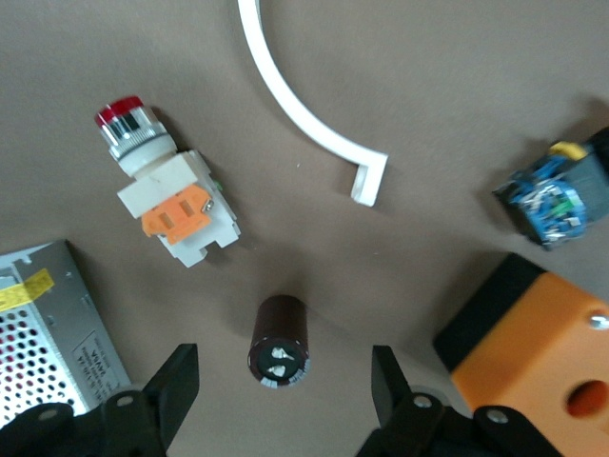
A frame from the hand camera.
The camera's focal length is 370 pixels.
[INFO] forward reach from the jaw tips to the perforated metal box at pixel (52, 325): 17 mm
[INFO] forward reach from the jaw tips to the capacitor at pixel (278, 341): 10 mm
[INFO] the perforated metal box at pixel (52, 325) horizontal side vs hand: left
